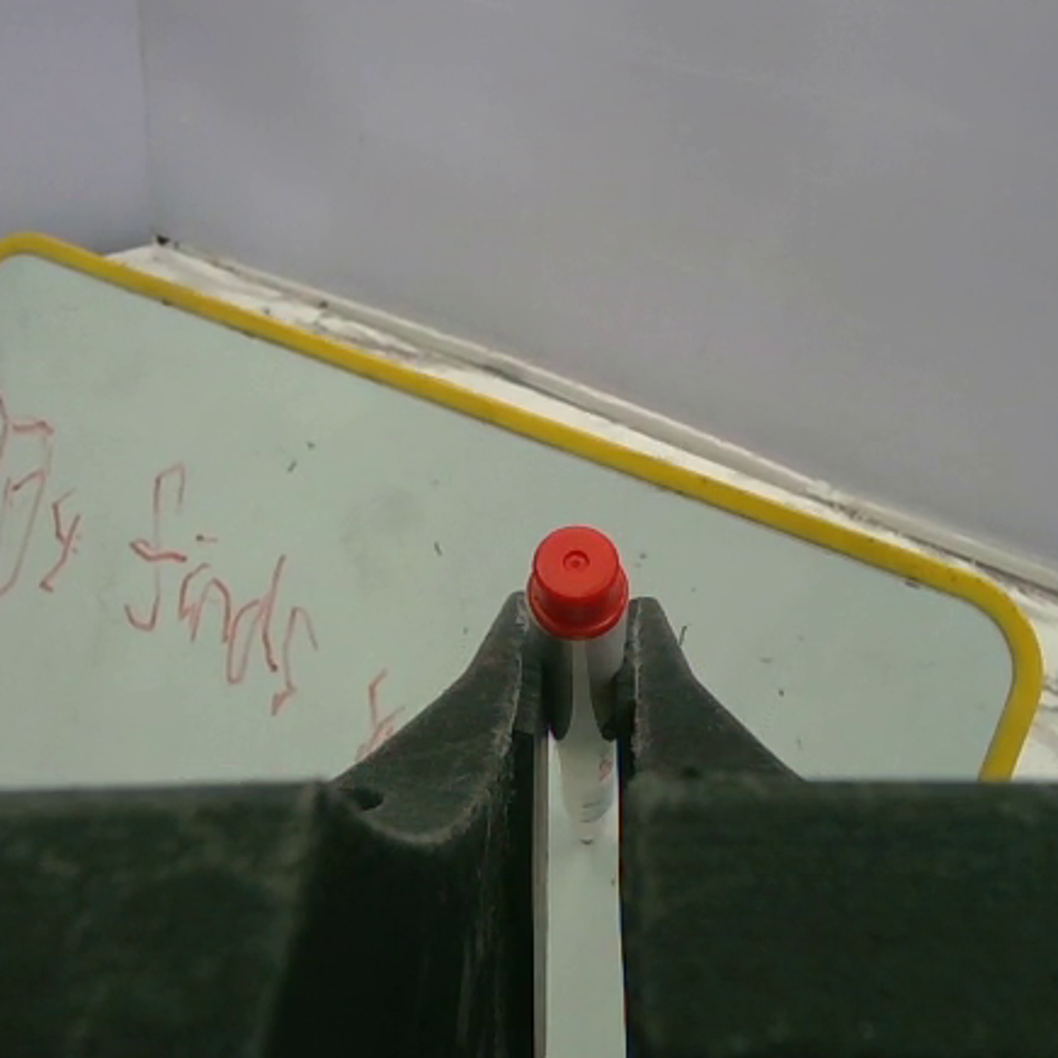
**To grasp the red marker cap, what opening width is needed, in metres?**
around 0.010m

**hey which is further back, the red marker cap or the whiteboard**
the whiteboard

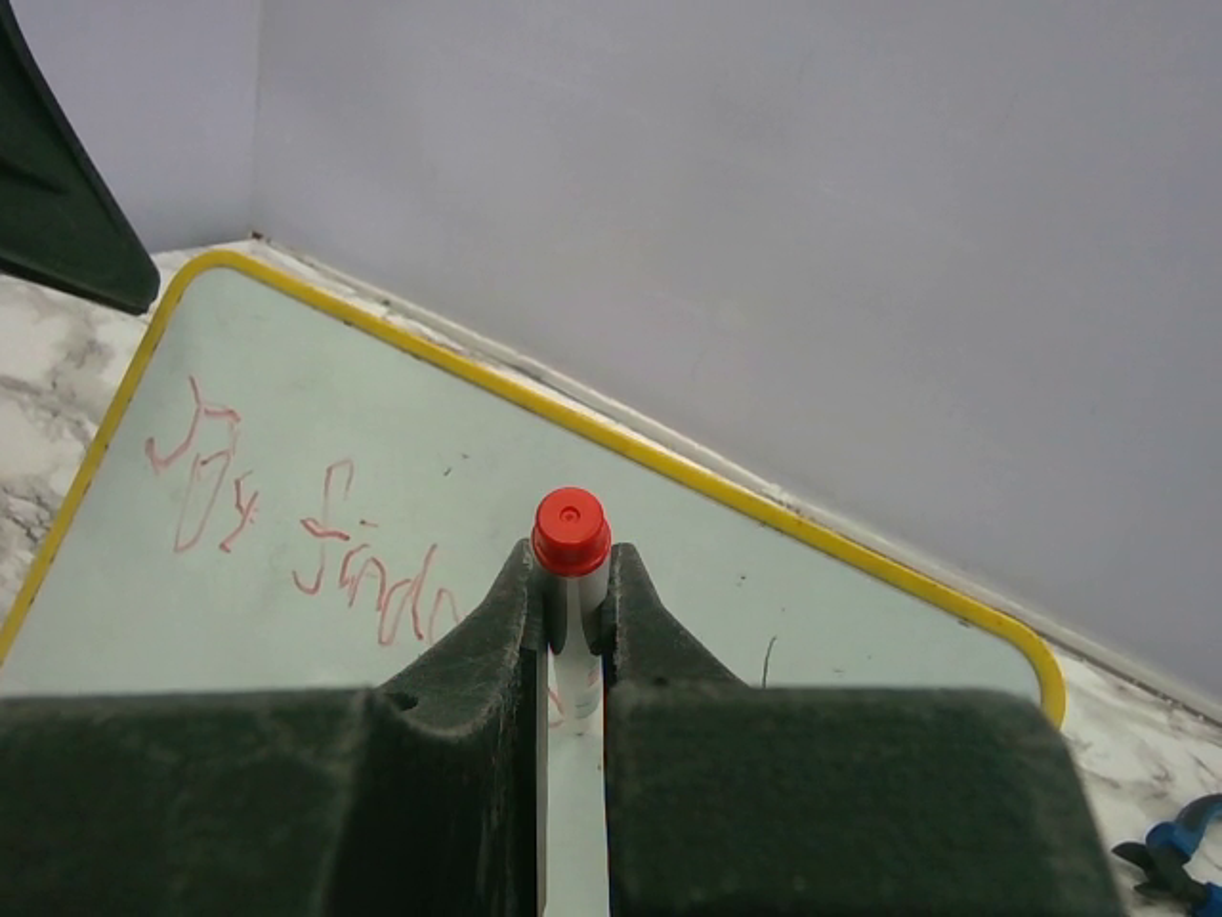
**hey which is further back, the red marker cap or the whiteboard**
the whiteboard

